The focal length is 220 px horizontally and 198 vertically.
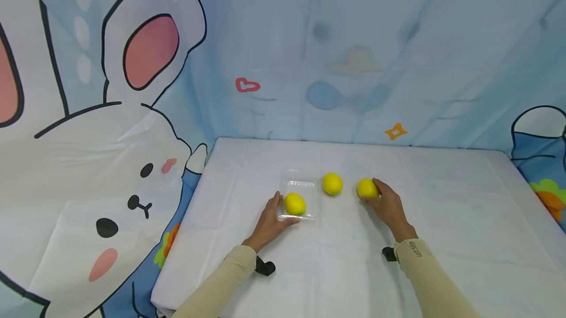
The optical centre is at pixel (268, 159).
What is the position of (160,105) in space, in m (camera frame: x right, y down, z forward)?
(-0.245, -0.137, 0.492)

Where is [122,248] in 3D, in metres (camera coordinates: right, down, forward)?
(-0.270, 0.185, 0.403)

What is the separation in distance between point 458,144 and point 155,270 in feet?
3.310

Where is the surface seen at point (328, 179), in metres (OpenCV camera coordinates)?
(0.183, 0.068, 0.659)

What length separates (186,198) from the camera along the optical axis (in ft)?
2.166

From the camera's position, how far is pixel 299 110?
68.8cm

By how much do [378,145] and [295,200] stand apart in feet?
1.370

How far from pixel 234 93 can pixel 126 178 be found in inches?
15.23

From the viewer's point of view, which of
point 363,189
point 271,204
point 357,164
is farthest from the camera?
point 357,164

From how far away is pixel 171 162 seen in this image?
1.908 ft

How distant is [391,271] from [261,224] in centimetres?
33.2

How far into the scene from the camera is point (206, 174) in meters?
0.747

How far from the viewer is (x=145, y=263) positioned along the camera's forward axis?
48.5cm

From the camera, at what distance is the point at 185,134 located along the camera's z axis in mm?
607

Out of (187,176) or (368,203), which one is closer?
(368,203)

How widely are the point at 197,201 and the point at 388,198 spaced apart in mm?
542

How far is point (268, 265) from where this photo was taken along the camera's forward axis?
49.6 centimetres

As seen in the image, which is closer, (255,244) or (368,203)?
(255,244)

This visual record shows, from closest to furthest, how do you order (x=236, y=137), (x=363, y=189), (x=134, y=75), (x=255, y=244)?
(x=134, y=75)
(x=255, y=244)
(x=363, y=189)
(x=236, y=137)

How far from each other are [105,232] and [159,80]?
0.354 meters

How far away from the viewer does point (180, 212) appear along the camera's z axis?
0.626m

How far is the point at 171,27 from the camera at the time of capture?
1.530 feet
